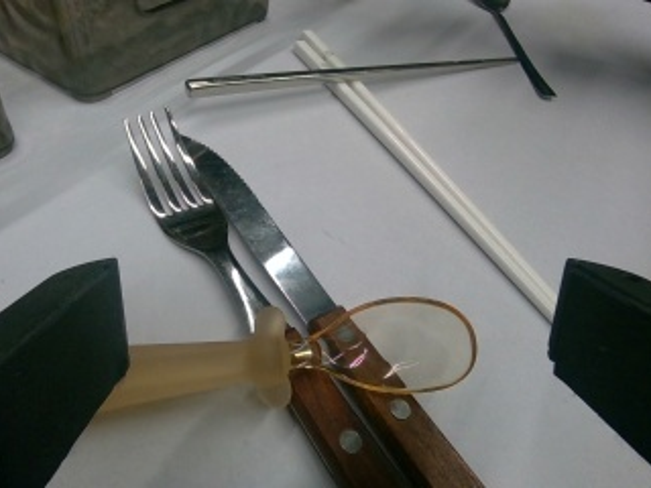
**Question:** Which is farther from the spot the photo was taken from, the spot at (515,51) or the spot at (220,273)? Format: JSON
**Answer:** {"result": "spot at (515,51)"}

**Question:** depth of the knife @ (304,306)
Give it in centimetres. Format: JSON
**Answer:** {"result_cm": 14.5}

**Question:** What's the distance to the steel fork @ (186,208) from the camera position? Give it in centimetres. Format: JSON
**Answer:** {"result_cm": 16.5}

**Question:** is the spot at (395,454) further away than 7 cm from cam
Format: JSON
**Answer:** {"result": true}

